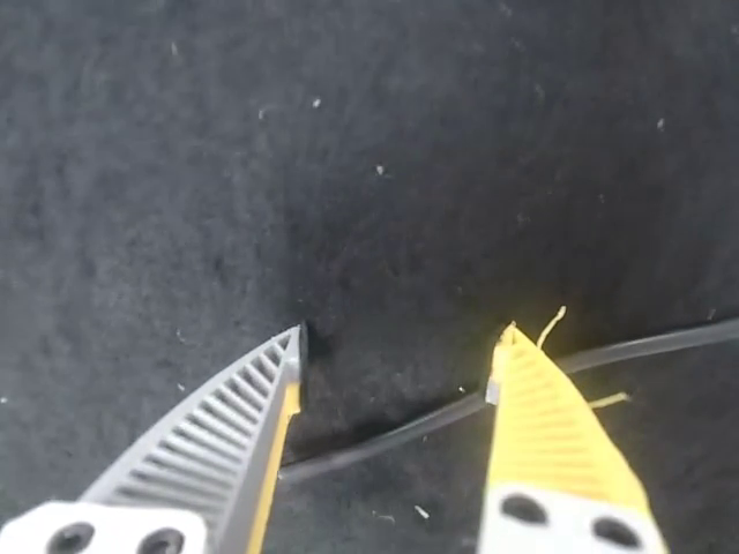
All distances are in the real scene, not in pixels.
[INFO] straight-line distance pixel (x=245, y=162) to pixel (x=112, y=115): 2.6 cm
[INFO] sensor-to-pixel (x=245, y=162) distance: 10.3 cm
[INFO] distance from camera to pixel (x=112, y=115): 9.9 cm
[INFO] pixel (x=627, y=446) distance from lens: 13.5 cm
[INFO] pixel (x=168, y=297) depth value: 11.4 cm
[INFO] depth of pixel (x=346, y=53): 9.6 cm
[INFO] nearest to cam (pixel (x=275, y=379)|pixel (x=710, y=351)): Pixel (x=275, y=379)
